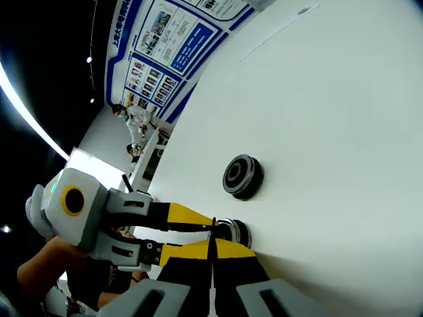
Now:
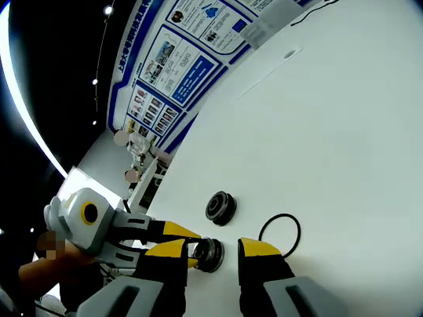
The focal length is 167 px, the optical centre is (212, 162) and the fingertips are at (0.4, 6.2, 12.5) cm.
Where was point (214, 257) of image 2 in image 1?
[241, 244]
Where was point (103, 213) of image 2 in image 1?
[93, 198]
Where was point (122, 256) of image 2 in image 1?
[120, 251]
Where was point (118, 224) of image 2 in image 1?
[112, 208]
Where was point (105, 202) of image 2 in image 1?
[95, 182]
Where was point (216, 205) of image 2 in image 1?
[238, 174]
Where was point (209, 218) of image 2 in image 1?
[228, 191]
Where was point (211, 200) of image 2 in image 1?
[230, 167]
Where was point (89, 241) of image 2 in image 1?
[78, 236]
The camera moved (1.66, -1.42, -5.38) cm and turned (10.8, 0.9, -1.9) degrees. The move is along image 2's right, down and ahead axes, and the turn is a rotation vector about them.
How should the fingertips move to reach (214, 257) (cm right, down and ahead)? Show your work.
Same point in image 1: (241, 244)
Lens distortion: too large to triangulate
Depth ~ 16.0 cm
Right of the camera ~ 0.2 cm
Down from the camera ~ 10.3 cm
From the fingertips = (right, down, depth) - fingertips = (0.2, 10.3, 16.0) - (0.4, 6.2, 12.5) = (-0.2, 4.1, 3.5) cm
Between the fingers? no
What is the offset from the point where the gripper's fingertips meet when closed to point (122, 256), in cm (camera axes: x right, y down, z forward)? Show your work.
Same point in image 1: (120, 251)
Lens distortion: too large to triangulate
Depth ~ 15.3 cm
Right of the camera ~ -10.7 cm
Down from the camera ~ 11.3 cm
From the fingertips = (right, down, depth) - fingertips = (-10.7, 11.3, 15.3) - (0.4, 6.2, 12.5) = (-11.1, 5.1, 2.8) cm
Between the fingers? no
